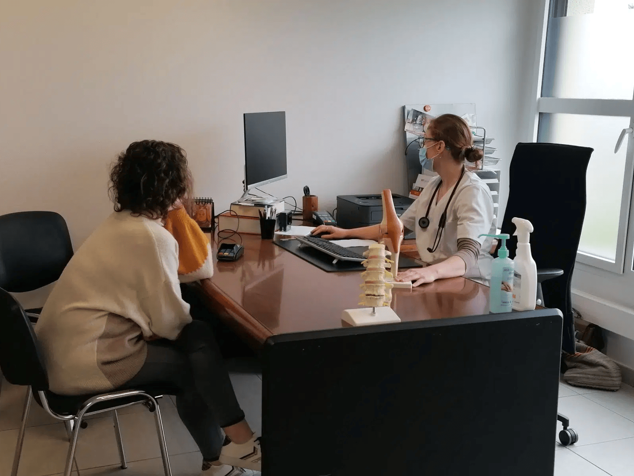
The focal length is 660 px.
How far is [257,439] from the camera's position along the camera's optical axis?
6.85 feet

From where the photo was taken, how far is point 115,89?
3236mm

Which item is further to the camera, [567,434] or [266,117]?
[266,117]

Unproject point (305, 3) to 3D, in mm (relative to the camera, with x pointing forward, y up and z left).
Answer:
(3532, 1254, 59)

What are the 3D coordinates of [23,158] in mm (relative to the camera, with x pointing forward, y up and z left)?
(3151, 375, 1389)

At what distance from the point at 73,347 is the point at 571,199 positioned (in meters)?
1.92

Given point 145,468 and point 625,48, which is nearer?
point 145,468

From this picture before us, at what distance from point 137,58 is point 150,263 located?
164cm

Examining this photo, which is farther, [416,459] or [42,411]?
[42,411]

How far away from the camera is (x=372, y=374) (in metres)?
1.51

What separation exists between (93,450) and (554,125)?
122 inches

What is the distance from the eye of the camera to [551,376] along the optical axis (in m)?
1.66

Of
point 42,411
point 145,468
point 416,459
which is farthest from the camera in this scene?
point 42,411

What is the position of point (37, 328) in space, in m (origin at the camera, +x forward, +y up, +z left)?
(2.03, -0.28, 0.85)

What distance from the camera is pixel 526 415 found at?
1.65 metres

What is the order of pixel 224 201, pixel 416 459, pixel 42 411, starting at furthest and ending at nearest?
pixel 224 201 → pixel 42 411 → pixel 416 459

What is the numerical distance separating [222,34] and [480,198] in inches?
64.9

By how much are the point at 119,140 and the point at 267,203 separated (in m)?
0.83

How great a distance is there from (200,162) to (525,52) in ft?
7.01

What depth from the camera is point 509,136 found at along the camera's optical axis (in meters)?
4.13

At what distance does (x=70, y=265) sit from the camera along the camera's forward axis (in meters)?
2.01

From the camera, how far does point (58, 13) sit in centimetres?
309

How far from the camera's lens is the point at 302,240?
2811 mm
